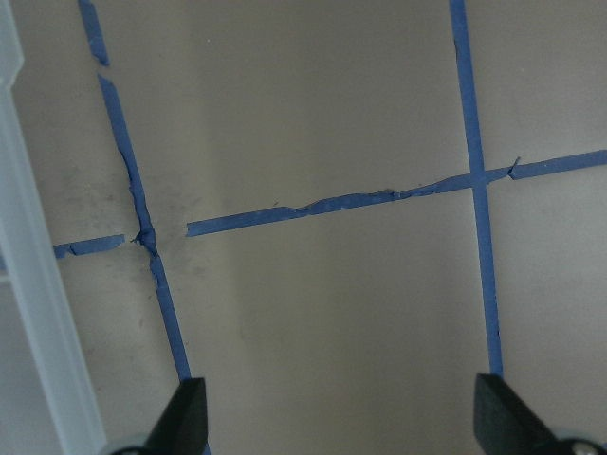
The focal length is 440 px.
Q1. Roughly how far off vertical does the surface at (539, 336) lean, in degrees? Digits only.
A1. 90

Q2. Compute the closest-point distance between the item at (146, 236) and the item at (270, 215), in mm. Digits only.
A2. 23

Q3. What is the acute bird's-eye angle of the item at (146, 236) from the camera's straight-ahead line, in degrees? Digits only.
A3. 13

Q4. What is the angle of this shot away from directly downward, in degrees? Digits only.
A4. 12

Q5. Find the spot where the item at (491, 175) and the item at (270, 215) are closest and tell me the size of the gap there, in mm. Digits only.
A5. 11

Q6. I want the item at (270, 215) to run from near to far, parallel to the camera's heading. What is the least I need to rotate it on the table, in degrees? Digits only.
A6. 77

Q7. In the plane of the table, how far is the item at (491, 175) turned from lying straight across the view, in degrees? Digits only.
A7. 18

